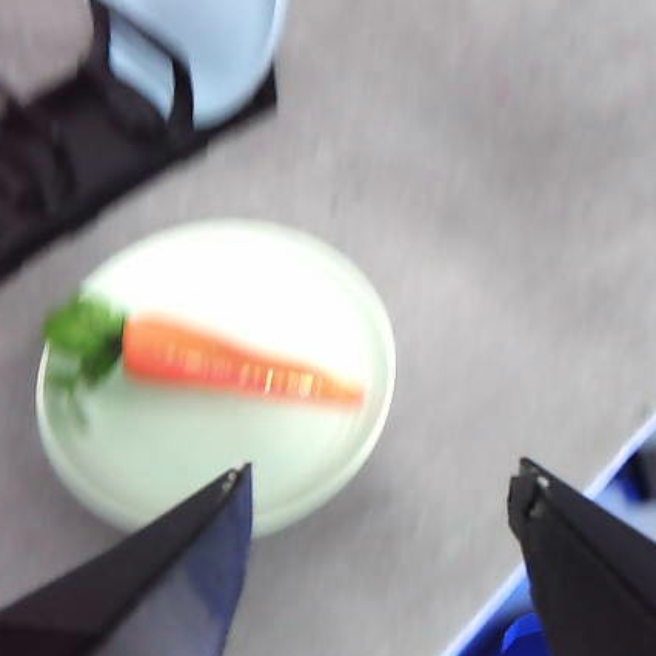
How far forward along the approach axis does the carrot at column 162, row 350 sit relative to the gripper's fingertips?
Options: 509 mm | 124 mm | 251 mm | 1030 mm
251 mm
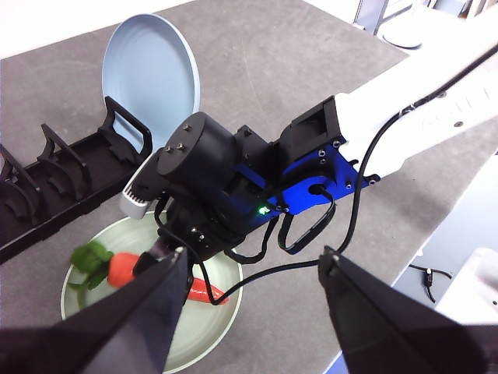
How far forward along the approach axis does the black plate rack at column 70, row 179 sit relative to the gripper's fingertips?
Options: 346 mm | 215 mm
346 mm
